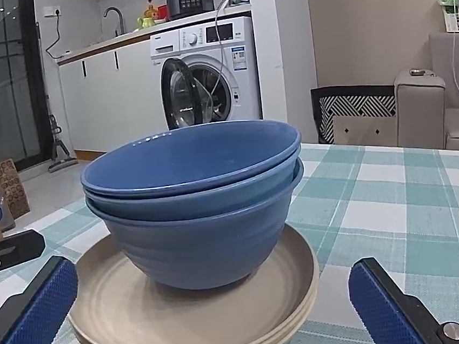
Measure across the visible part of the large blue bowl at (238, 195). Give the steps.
True size ≈ 11.7 cm
Edges: (106, 214), (293, 173)
Size in the image = √((293 − 106)² + (214 − 173)²) = 191 px
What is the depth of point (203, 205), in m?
0.176
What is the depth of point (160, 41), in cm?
170.8
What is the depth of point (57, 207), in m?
1.746
